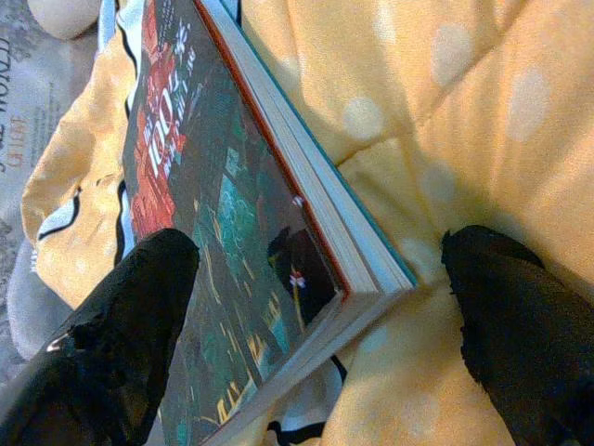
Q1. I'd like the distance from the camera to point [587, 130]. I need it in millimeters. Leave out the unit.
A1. 76

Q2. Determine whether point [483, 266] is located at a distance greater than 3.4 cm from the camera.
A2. Yes

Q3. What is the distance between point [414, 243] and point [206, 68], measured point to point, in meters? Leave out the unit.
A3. 0.092

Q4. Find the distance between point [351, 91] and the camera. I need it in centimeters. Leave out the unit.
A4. 10.9

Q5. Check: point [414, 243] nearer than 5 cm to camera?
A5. No

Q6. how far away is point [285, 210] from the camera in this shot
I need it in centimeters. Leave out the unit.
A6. 9.2

